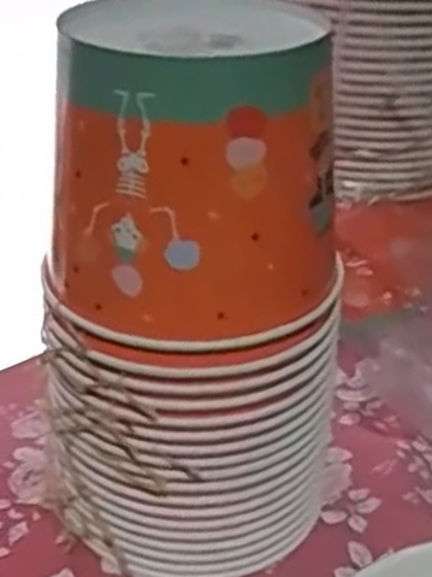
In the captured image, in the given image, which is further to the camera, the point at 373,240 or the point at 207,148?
the point at 373,240

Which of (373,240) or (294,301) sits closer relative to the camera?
(294,301)

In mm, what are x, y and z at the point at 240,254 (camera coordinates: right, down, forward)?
(11, -16, 407)

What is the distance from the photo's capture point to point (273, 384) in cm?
44.7

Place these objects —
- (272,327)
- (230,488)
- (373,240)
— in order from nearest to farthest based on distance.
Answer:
(272,327)
(230,488)
(373,240)

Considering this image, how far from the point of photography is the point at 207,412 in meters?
0.44

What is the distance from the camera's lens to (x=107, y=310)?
423 millimetres

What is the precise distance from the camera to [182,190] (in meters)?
0.39

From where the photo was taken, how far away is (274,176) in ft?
1.32

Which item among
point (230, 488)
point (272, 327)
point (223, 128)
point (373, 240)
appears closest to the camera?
point (223, 128)

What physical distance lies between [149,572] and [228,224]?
0.695 feet

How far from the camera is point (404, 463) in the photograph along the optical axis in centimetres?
57.8

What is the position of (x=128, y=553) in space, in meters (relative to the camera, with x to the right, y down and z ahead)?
(-0.049, 0.147, 0.491)

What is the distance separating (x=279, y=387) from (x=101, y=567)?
0.15 meters

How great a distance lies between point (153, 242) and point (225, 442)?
0.12 metres

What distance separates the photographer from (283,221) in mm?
411

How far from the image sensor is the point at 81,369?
0.45 metres

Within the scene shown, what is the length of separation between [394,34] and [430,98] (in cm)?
5.5

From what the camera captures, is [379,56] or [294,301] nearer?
[294,301]

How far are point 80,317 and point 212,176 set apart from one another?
10.3 cm

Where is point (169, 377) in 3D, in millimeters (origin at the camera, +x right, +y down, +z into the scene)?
(-23, 43, 428)

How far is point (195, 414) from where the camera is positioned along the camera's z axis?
17.33 inches
